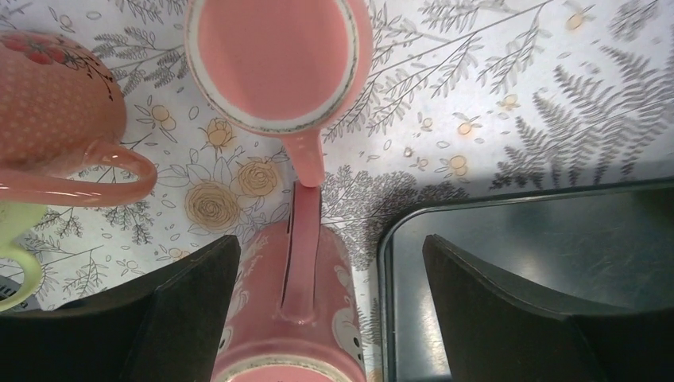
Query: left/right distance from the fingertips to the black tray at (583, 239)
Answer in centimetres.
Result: right by 20.0
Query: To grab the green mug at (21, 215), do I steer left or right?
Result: left
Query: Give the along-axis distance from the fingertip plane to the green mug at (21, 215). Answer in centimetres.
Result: 4.9
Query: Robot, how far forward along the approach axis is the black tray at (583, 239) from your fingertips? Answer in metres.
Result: 0.067
